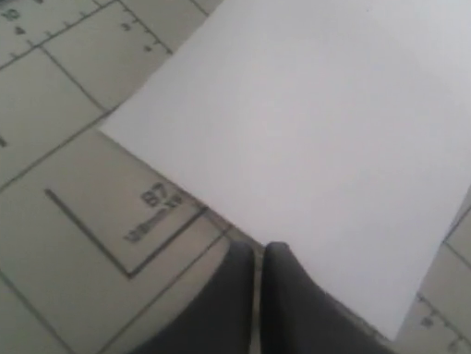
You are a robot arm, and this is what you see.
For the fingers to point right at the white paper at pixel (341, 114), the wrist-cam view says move up.
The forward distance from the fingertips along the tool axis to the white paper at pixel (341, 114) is 2 in.
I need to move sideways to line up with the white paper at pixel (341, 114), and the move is 1 in to the right.
